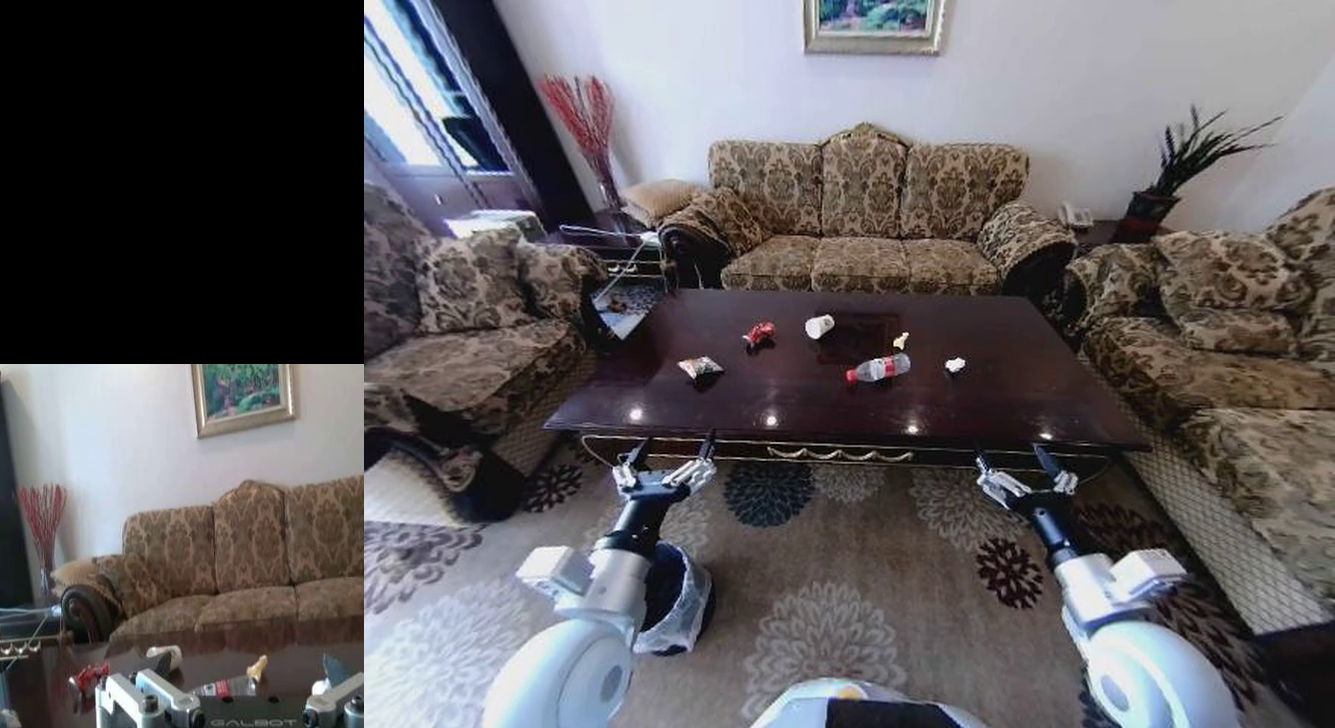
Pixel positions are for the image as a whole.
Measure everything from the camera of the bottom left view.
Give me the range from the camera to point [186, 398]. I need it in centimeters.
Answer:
264.7 cm
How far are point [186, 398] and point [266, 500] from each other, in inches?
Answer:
38.4 in
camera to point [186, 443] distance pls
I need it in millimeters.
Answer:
2669 mm
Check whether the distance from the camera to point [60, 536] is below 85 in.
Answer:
no
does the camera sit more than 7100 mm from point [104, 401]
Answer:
no
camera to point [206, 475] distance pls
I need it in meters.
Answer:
2.631 m
